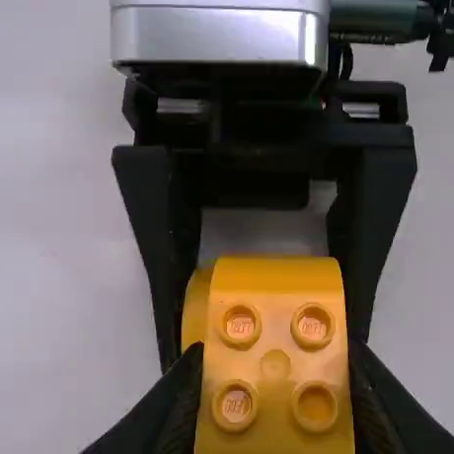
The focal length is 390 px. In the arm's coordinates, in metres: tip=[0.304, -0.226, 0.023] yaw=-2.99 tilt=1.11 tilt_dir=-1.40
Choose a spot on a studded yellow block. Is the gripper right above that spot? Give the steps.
Studded yellow block: pixel (267, 316)
Going straight down, the gripper lands at: (276, 360)
Gap right in the picture ≈ -0.002 m
Gap up in the picture ≈ 0.006 m
Picture right, in the arm's axes = (cos(yaw), sin(yaw)) = (cos(-2.99), sin(-2.99)) = (-0.989, -0.151)
Picture up, in the arm's axes = (-sin(yaw), cos(yaw)) = (0.151, -0.989)
Move = gap right * picture right + gap up * picture up = -0.002 * (-0.989, -0.151) + 0.006 * (0.151, -0.989) = (0.003, -0.006) m
Target = tip + move = (0.304, -0.226) + (0.003, -0.006) = (0.307, -0.232) m
Distance to move = sqrt(0.003^2 + (-0.006)^2) = 0.007 m
Lined up (within 0.02 m)? 0.007 < 0.02, so yes
